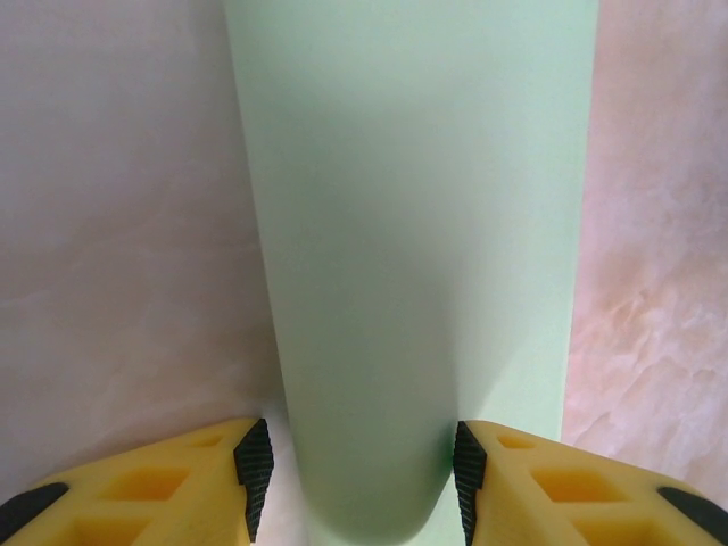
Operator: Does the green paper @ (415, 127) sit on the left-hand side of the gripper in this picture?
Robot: No
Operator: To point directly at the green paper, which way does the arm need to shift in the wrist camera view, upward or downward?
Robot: Up
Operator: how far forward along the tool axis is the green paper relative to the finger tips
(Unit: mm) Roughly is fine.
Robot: 22 millimeters
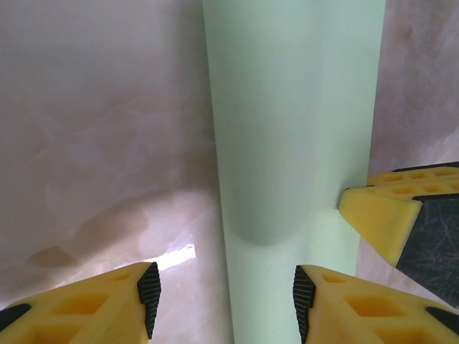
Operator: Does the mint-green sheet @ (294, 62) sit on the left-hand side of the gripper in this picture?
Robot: No
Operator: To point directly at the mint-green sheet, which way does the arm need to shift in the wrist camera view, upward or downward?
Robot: Up
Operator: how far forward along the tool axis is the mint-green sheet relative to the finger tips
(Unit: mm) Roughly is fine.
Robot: 37 millimeters
